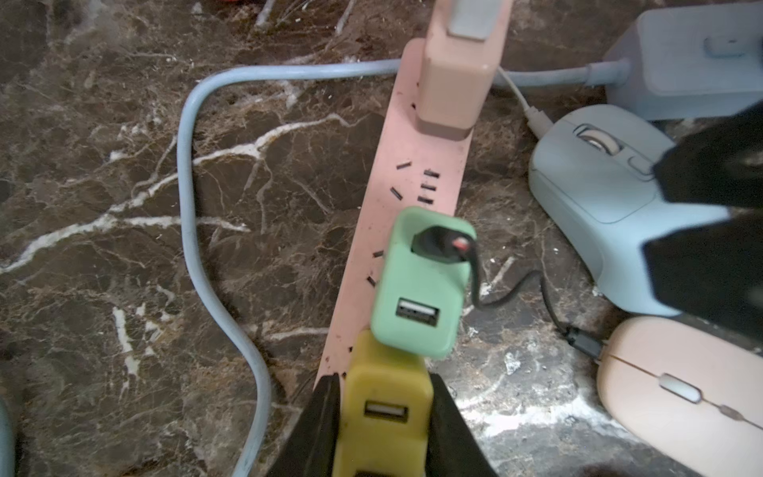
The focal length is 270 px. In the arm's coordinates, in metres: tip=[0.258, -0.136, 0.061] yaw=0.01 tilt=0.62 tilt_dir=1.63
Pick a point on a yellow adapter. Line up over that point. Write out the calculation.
Yellow adapter: at (382, 438)
Going straight down, the gripper lands at: (378, 389)
Offset right in the picture ≈ 0.002 m
Offset up in the picture ≈ -0.004 m
Picture right, in the arm's axes = (cos(yaw), sin(yaw)) = (cos(0.01), sin(0.01)) = (1.000, 0.010)
Picture up, in the arm's axes = (-sin(yaw), cos(yaw)) = (-0.010, 1.000)
Move = offset right * picture right + offset up * picture up = 0.002 * (1.000, 0.010) + (-0.004) * (-0.010, 1.000) = (0.002, -0.004) m
New position = tip + move = (0.258, -0.136) + (0.002, -0.004) = (0.260, -0.140) m
Distance to move = sqrt(0.002^2 + (-0.004)^2) = 0.004 m
Lined up before the move (within 0.02 m)? 0.004 < 0.02, so yes
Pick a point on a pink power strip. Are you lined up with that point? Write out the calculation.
Pink power strip: at (417, 171)
Going straight down, the gripper lands at: (378, 389)
Offset right in the picture ≈ 0.019 m
Offset up in the picture ≈ 0.086 m
Picture right, in the arm's axes = (cos(yaw), sin(yaw)) = (cos(0.01), sin(0.01)) = (1.000, 0.010)
Picture up, in the arm's axes = (-sin(yaw), cos(yaw)) = (-0.010, 1.000)
Move = offset right * picture right + offset up * picture up = 0.019 * (1.000, 0.010) + 0.086 * (-0.010, 1.000) = (0.018, 0.086) m
New position = tip + move = (0.258, -0.136) + (0.018, 0.086) = (0.276, -0.050) m
Distance to move = sqrt(0.018^2 + 0.086^2) = 0.088 m
Lined up (within 0.02 m)? 0.088 >= 0.02, so no
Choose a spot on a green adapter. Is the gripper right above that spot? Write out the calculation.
Green adapter: at (422, 285)
Going straight down, the gripper lands at: (378, 389)
Offset right in the picture ≈ 0.014 m
Offset up in the picture ≈ 0.034 m
Picture right, in the arm's axes = (cos(yaw), sin(yaw)) = (cos(0.01), sin(0.01)) = (1.000, 0.010)
Picture up, in the arm's axes = (-sin(yaw), cos(yaw)) = (-0.010, 1.000)
Move = offset right * picture right + offset up * picture up = 0.014 * (1.000, 0.010) + 0.034 * (-0.010, 1.000) = (0.014, 0.034) m
New position = tip + move = (0.258, -0.136) + (0.014, 0.034) = (0.272, -0.102) m
Distance to move = sqrt(0.014^2 + 0.034^2) = 0.037 m
Lined up (within 0.02 m)? 0.037 >= 0.02, so no
